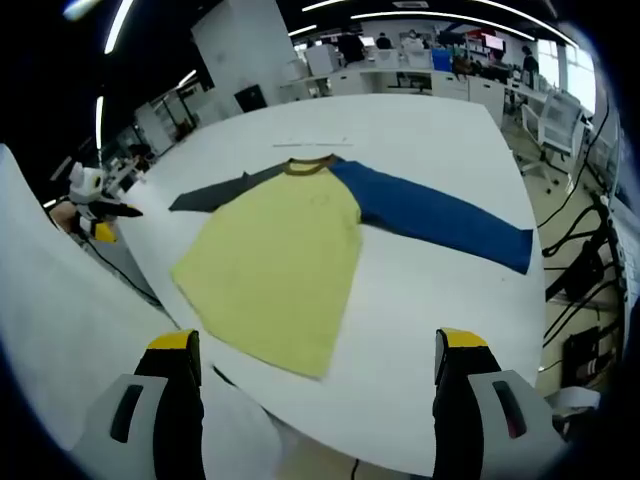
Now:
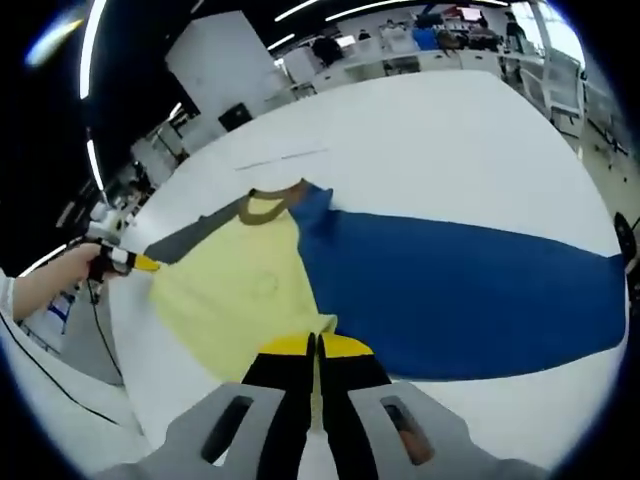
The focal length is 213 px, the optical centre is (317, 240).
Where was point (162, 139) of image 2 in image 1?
[167, 106]
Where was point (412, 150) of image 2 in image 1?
[403, 154]
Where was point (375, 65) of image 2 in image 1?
[389, 74]
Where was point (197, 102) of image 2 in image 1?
[213, 76]
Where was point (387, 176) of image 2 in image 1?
[386, 166]
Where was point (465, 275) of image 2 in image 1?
[419, 209]
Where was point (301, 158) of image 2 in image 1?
[331, 146]
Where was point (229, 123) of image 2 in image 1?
[244, 102]
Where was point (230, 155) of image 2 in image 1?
[260, 132]
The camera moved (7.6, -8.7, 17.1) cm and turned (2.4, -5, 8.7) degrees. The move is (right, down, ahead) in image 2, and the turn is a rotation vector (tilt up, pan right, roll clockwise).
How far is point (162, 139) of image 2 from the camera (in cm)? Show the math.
In image 1: (167, 106)
Lens distortion: too large to triangulate
Depth ≈ 423.5 cm
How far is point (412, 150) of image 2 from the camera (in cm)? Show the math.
In image 1: (403, 154)
Lens distortion: too large to triangulate
Depth ≈ 24.5 cm
